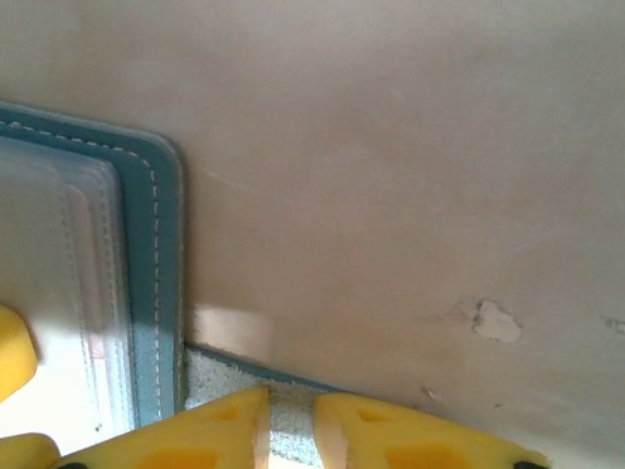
Between the surface at x=57, y=362 and the surface at x=93, y=5, which is further from where the shot was taken? Reply in plain English.
Answer:
It would be the surface at x=57, y=362.
If I'm looking through this camera, how far away is the surface at x=563, y=104? Round it. Reply in plain English.
Answer:
Roughly 2 inches from the viewpoint.
The surface at x=619, y=208 or the surface at x=310, y=309, which one's closer? Reply in plain English.
Answer:
Going with the surface at x=619, y=208.
Checking: how far is the surface at x=474, y=421 from my camera right now? Round it. Reply in plain English.
Answer:
Approximately 3 inches.
What's the distance from my viewpoint to the surface at x=426, y=290? Round it. Reply in plain English.
Answer:
The camera is 3 inches from the surface at x=426, y=290.
The surface at x=310, y=309 to the surface at x=57, y=362, how far? Round it. Reply in plain English.
Answer:
Around 2 inches.
